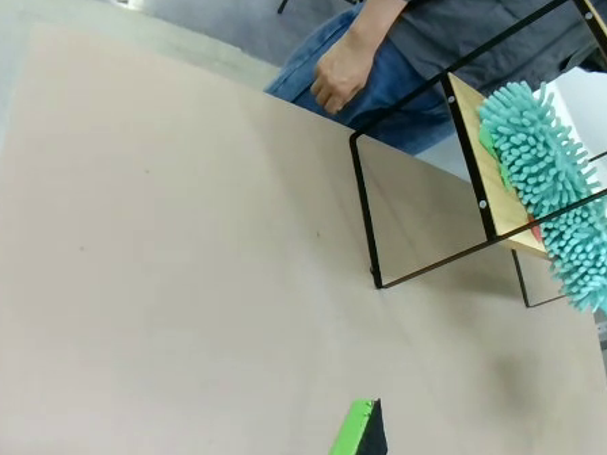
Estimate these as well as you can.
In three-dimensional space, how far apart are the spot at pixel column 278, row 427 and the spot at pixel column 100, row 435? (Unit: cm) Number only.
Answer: 17.3
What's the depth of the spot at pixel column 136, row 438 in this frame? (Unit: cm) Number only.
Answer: 32.3
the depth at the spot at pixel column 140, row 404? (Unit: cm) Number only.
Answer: 33.9
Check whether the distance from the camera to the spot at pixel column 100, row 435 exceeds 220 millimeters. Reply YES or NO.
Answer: YES
